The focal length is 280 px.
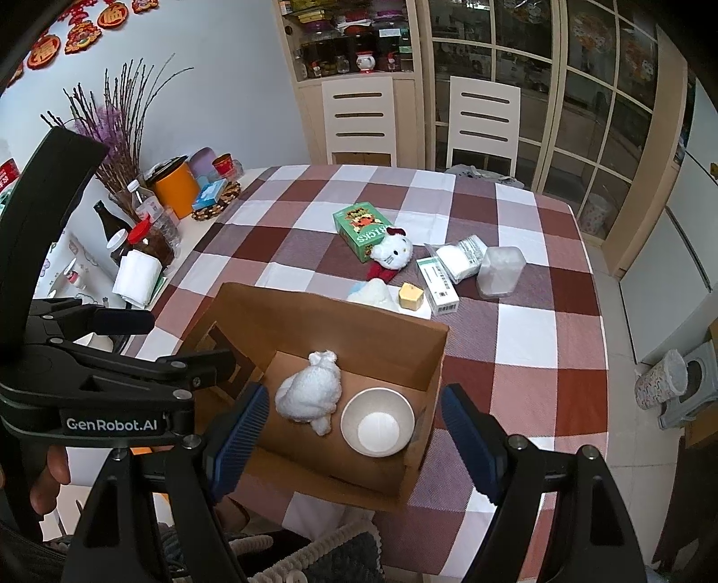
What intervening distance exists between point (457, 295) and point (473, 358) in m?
0.102

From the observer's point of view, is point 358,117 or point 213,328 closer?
point 213,328

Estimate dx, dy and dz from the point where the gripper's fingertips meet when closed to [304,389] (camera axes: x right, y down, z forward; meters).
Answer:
(-0.053, 0.051, 0.154)

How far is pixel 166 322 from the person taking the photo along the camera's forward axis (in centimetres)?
45.6

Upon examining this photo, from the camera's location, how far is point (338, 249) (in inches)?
19.00

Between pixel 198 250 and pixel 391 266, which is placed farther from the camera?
pixel 198 250

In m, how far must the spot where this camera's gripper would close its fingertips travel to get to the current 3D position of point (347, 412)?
0.176

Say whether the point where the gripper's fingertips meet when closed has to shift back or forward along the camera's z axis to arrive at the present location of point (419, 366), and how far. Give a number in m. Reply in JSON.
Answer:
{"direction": "forward", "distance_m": 0.135}

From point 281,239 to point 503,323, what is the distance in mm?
430

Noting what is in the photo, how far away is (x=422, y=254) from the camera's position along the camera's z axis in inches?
17.90

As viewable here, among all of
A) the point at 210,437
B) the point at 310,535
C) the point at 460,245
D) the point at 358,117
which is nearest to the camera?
the point at 210,437

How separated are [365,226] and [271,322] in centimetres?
23.8

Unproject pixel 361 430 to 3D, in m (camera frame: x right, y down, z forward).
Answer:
(0.010, 0.141, 0.296)

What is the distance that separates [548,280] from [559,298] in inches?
1.47

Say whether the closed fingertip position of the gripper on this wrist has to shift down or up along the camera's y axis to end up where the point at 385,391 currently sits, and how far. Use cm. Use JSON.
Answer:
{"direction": "down", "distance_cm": 5.4}

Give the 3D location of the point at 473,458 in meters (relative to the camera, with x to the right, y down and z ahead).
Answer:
(0.042, 0.053, 0.079)

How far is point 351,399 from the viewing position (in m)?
0.288

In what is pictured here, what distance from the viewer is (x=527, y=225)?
1.443 feet

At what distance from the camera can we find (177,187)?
588 mm

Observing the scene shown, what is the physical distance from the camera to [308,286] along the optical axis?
0.447 metres

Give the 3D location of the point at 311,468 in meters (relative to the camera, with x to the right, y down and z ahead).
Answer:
(-0.048, 0.190, 0.285)

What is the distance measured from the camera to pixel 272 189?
0.665 m

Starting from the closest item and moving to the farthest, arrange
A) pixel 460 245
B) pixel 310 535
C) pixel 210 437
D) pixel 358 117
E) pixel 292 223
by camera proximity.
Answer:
pixel 210 437
pixel 310 535
pixel 460 245
pixel 292 223
pixel 358 117

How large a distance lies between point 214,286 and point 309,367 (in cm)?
30.8

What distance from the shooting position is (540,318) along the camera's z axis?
0.340m

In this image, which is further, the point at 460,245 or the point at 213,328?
the point at 460,245

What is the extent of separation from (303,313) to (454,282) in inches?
9.70
